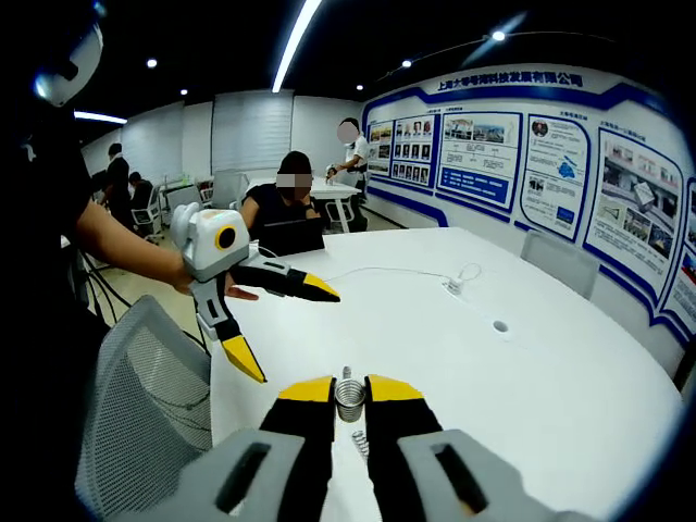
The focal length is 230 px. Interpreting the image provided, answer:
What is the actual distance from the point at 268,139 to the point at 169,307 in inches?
143.35

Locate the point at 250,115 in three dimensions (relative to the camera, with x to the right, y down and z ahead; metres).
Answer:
(-1.977, -2.988, 3.395)

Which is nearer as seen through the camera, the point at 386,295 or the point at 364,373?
the point at 364,373

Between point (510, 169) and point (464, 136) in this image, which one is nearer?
point (510, 169)

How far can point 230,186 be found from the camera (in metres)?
2.65

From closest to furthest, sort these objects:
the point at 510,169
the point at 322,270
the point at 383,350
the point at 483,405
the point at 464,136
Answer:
the point at 483,405 → the point at 383,350 → the point at 322,270 → the point at 510,169 → the point at 464,136

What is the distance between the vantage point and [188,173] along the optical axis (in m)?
3.33

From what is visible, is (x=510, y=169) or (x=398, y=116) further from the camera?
(x=398, y=116)

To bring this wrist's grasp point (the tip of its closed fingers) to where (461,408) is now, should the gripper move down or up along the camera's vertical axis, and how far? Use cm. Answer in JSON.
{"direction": "down", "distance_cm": 15.1}

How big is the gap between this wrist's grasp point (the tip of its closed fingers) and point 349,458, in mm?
192

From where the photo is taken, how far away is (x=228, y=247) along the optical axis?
0.719ft

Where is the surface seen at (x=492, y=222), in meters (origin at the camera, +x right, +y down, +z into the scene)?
(1.504, -0.503, 2.093)

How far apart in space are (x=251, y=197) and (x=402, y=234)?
2.599ft

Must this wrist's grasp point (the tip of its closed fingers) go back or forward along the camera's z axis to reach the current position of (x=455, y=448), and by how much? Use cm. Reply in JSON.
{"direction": "back", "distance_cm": 8.1}

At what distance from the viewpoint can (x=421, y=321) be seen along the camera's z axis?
1.533 ft

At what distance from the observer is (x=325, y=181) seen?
9.468 feet

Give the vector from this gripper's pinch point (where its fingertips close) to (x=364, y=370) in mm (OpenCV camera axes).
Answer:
(17, 104, 223)

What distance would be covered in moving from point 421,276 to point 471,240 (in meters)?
0.56

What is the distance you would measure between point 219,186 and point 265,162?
1.68m

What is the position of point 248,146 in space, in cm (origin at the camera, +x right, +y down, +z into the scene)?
(-203.0, -240.7, 368.0)

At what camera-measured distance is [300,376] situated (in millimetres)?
327

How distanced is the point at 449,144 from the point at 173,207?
3.19 metres

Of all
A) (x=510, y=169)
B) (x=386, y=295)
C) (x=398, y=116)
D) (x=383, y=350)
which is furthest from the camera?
(x=398, y=116)

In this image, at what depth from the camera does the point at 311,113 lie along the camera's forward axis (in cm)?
383.2

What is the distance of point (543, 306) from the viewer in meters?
0.52

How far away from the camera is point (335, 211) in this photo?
2498 mm

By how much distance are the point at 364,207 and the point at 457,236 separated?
156.96 inches
